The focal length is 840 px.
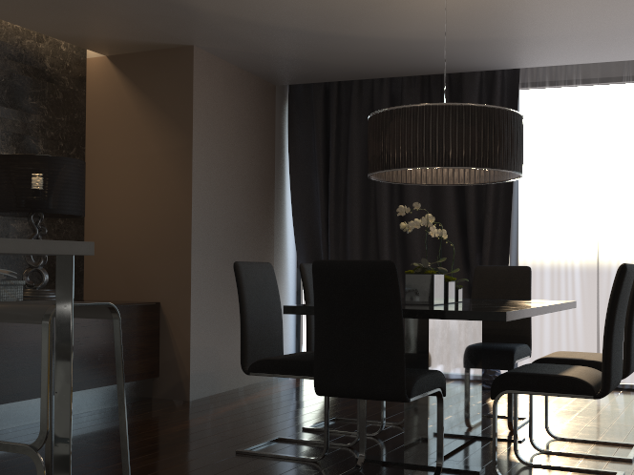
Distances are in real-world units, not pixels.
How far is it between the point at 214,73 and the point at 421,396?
357 cm

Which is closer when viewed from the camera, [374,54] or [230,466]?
[230,466]

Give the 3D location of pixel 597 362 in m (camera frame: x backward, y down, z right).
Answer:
(-4.09, 0.62, 1.39)

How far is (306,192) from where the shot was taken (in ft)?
24.4

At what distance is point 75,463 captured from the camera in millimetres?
4004

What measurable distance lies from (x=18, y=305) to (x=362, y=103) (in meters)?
4.74

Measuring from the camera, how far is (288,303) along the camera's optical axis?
7450 millimetres

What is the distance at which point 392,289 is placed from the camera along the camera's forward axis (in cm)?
328

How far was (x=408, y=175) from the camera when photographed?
4.37 meters

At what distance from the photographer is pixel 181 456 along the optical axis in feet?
13.6

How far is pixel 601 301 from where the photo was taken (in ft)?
21.6

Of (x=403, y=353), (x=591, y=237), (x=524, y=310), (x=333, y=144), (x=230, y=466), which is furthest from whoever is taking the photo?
(x=333, y=144)

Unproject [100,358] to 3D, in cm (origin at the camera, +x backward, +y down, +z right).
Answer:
(-550, 78, -140)

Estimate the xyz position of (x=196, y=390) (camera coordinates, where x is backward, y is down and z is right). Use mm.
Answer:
(-5983, 1088, -855)

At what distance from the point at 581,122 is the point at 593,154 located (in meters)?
0.27

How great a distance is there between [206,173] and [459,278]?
2.24 m

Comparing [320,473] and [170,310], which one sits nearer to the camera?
[320,473]

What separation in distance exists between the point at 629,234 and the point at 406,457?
138 inches

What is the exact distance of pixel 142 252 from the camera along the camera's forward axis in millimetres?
6138

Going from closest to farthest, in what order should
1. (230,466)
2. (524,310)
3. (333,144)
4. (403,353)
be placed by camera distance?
(403,353), (524,310), (230,466), (333,144)

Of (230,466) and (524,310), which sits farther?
(230,466)

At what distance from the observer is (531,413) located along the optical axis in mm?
4232

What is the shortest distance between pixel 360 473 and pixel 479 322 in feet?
4.15
